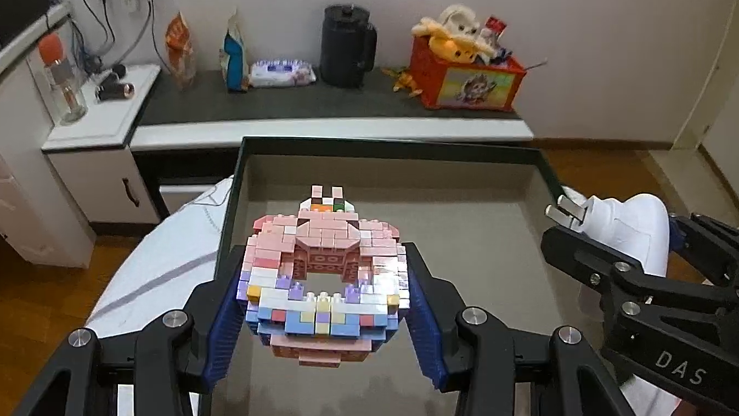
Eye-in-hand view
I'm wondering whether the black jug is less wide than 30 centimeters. Yep
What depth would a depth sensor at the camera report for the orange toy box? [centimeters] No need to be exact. ~92 centimeters
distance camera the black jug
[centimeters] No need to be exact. ~88 centimeters
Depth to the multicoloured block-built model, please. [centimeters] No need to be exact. ~8 centimeters
